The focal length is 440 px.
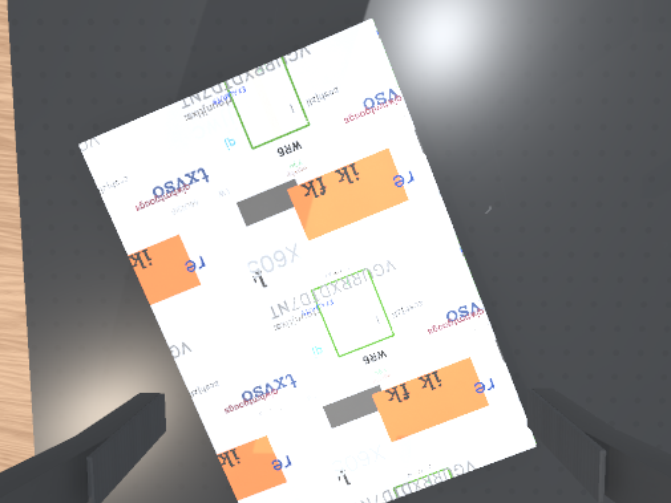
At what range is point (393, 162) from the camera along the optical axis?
23.2 centimetres

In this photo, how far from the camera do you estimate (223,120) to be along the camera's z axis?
0.235 metres

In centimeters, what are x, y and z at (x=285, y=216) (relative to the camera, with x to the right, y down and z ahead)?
(-2.7, -1.8, 23.6)

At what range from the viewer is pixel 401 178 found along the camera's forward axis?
23.2cm

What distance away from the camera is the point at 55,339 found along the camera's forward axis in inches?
10.07

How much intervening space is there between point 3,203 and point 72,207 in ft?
0.129

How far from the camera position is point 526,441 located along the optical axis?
236mm

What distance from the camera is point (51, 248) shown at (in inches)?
9.96

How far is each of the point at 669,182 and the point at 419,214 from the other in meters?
0.138

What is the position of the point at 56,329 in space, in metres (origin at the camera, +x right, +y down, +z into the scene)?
(-0.160, 0.045, 0.256)

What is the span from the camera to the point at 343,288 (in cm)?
23.7

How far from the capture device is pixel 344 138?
232mm

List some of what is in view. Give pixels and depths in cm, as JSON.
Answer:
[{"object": "book", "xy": [311, 286], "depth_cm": 23.8}]

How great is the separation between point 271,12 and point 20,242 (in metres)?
0.190

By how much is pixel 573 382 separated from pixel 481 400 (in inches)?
2.19
